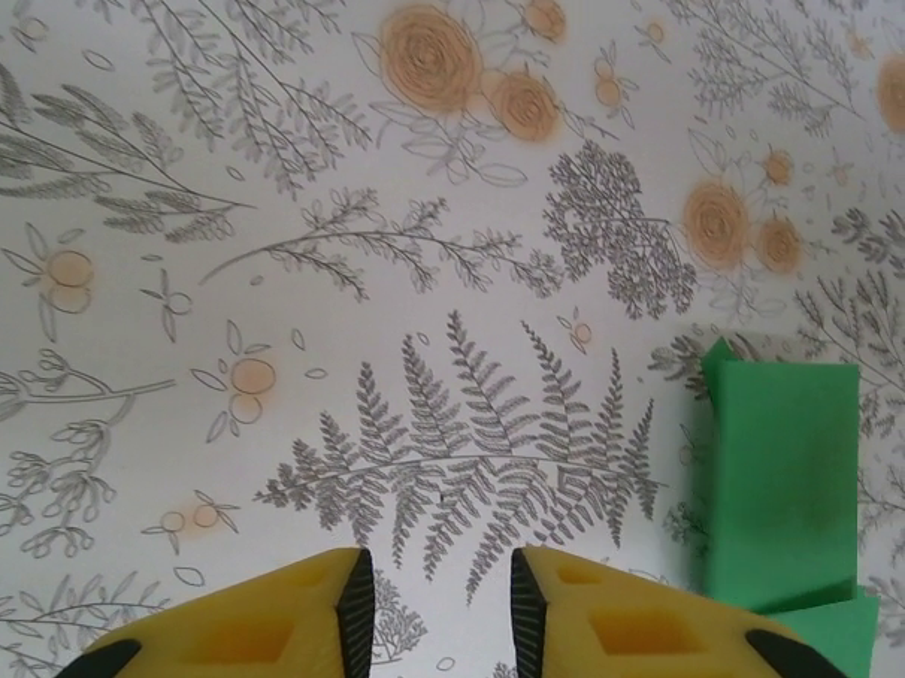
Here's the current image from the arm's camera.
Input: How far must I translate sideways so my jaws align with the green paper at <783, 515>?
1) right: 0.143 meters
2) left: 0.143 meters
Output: 1)
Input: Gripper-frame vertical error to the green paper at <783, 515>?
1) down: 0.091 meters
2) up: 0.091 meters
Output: 1)
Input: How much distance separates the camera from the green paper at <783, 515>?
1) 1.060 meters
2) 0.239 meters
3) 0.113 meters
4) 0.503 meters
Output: 2)
